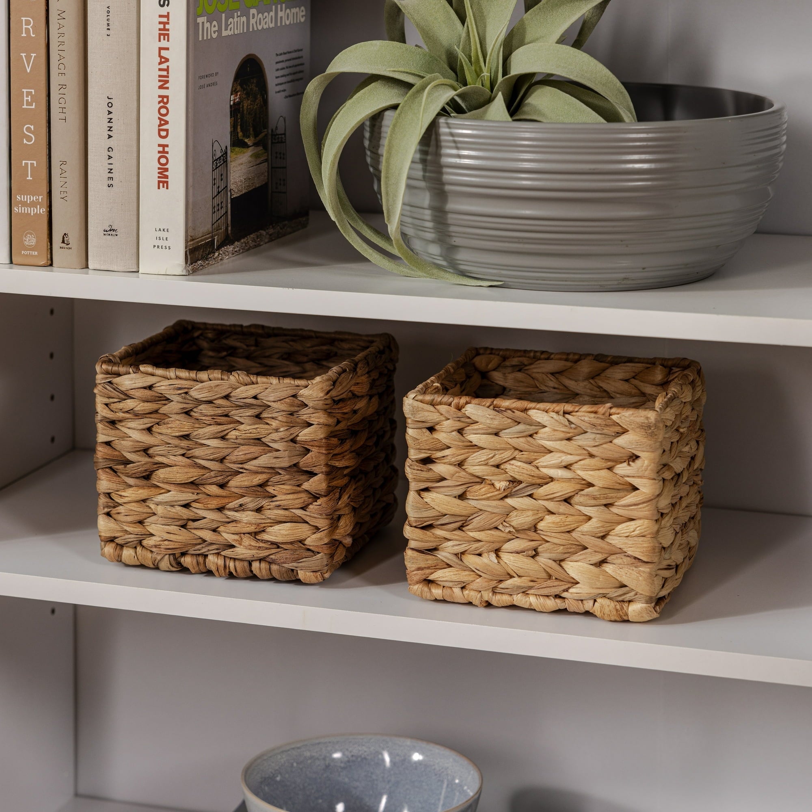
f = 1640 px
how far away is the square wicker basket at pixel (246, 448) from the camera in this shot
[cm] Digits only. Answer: 108.3
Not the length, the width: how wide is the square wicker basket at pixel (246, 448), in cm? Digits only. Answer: 16.9
